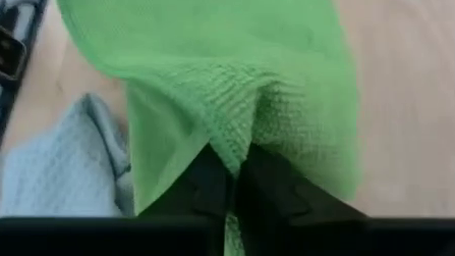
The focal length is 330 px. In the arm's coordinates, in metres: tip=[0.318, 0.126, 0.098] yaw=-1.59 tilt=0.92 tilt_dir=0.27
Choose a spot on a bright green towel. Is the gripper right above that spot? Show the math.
Bright green towel: pixel (226, 80)
Where the gripper would land: (226, 148)
Offset right in the picture ≈ 0.008 m
Offset up in the picture ≈ 0.010 m
Picture right, in the arm's axes = (cos(yaw), sin(yaw)) = (cos(-1.59), sin(-1.59)) = (-0.019, -1.000)
Picture up, in the arm's axes = (-sin(yaw), cos(yaw)) = (1.000, -0.019)
Move = offset right × picture right + offset up × picture up = 0.008 × (-0.019, -1.000) + 0.010 × (1.000, -0.019) = (0.010, -0.008) m
Target = tip + move = (0.318, 0.126) + (0.010, -0.008) = (0.328, 0.118) m
Length of the move = √(0.010² + (-0.008)²) = 0.013 m
Lined up (within 0.02 m)? 0.013 < 0.02, so yes
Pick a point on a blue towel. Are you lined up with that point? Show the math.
Blue towel: pixel (65, 176)
Where the gripper would land: (226, 148)
Offset right in the picture ≈ -0.131 m
Offset up in the picture ≈ 0.021 m (measured parallel to the ground, though from here the point appears below the landing spot)
Picture right, in the arm's axes = (cos(yaw), sin(yaw)) = (cos(-1.59), sin(-1.59)) = (-0.019, -1.000)
Picture up, in the arm's axes = (-sin(yaw), cos(yaw)) = (1.000, -0.019)
Move = offset right × picture right + offset up × picture up = -0.131 × (-0.019, -1.000) + 0.021 × (1.000, -0.019) = (0.023, 0.131) m
Target = tip + move = (0.318, 0.126) + (0.023, 0.131) = (0.341, 0.257) m
Length of the move = √(0.023² + 0.131²) = 0.133 m
Lined up (within 0.02 m)? 0.133 ≥ 0.02, so no
